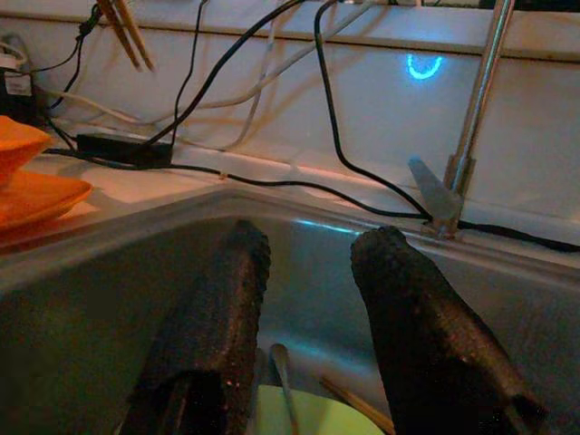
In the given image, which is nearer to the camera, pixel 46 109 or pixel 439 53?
pixel 439 53

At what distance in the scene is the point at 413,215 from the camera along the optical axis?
44.0 cm

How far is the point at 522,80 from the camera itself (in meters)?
0.39

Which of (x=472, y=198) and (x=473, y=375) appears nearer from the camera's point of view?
(x=473, y=375)

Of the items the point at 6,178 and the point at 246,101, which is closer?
the point at 6,178

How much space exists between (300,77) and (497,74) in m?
0.23

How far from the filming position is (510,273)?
0.35 meters

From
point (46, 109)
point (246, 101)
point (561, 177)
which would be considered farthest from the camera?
point (46, 109)

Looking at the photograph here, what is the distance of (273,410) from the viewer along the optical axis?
1.156ft

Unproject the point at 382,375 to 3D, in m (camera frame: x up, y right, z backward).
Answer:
(-0.036, 0.021, -0.081)

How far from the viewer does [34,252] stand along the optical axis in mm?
241

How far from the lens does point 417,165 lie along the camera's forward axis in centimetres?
37.0

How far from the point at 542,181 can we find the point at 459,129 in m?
0.11

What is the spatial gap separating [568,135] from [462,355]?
0.44 m

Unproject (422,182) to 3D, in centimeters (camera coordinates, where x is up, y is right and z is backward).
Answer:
(3.2, 13.6, -37.1)

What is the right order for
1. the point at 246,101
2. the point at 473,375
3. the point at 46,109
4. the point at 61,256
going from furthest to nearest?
the point at 46,109, the point at 246,101, the point at 61,256, the point at 473,375

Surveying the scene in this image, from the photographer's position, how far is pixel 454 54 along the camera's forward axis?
1.325ft

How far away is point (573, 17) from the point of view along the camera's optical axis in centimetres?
35.1

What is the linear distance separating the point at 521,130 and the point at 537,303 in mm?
190

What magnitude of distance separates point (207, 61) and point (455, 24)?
317 mm

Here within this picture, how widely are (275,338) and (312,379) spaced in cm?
6.3

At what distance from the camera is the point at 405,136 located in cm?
44.3

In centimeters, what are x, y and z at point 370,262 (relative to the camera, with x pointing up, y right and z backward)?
(-1.2, 2.0, -9.2)
